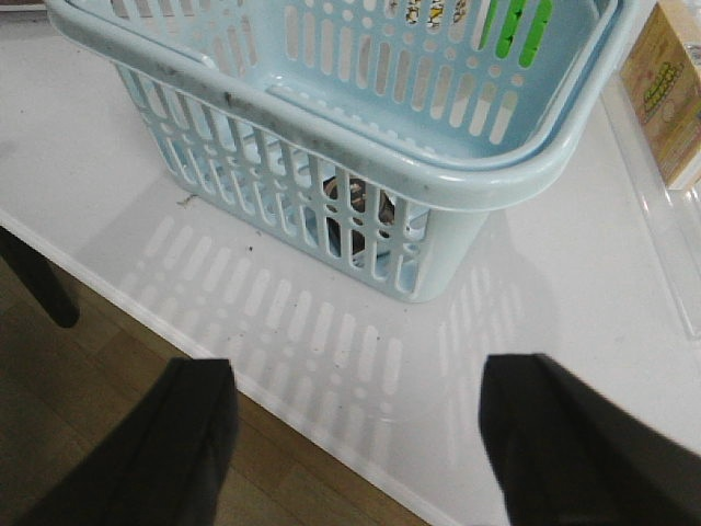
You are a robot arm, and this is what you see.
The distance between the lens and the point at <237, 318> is 401 mm.
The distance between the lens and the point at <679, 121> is 454 mm.
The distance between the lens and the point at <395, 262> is 352 mm.
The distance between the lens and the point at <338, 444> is 355 mm.
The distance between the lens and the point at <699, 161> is 443 mm.
